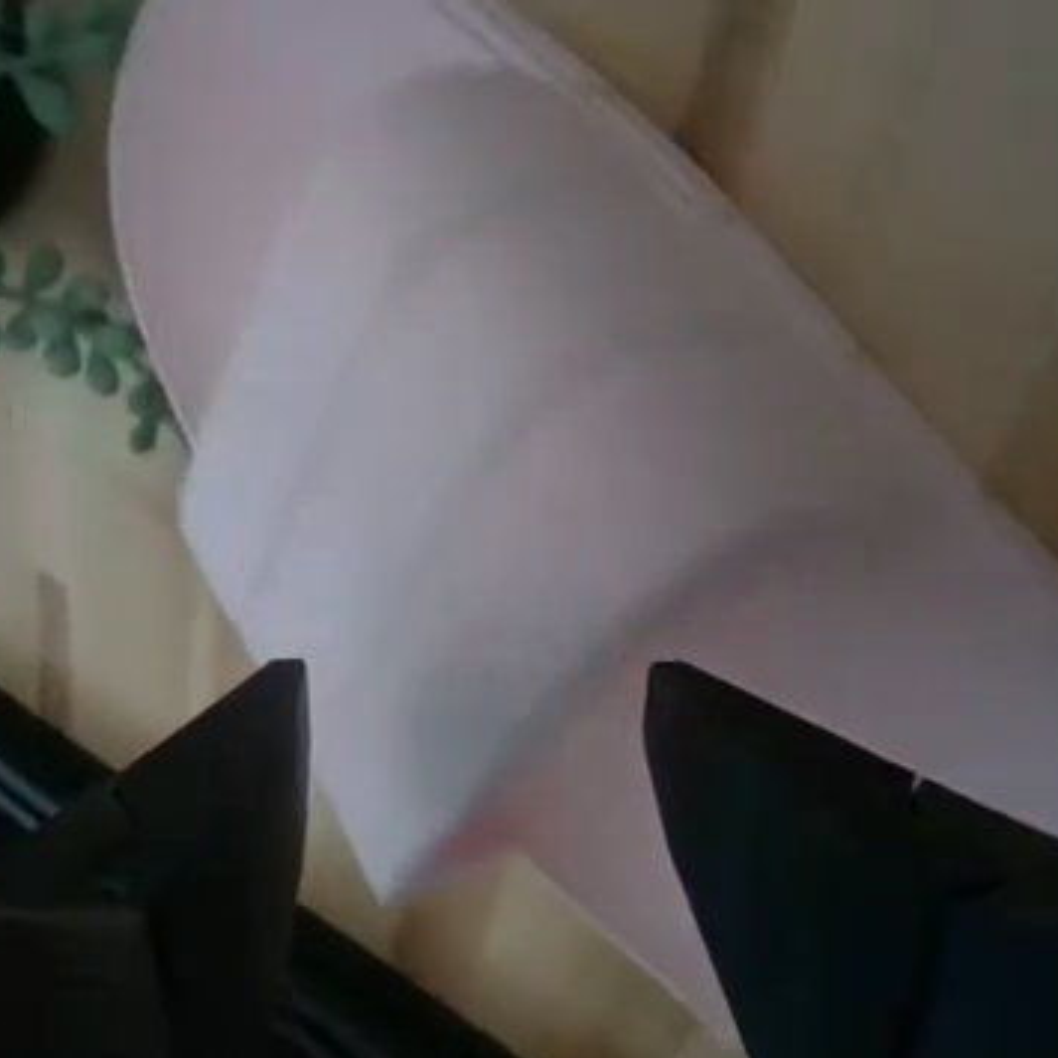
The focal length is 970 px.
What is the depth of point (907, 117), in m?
0.122
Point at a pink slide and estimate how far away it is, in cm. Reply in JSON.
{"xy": [630, 511], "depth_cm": 12.3}
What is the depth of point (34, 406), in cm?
24.6
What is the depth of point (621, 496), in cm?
12.4
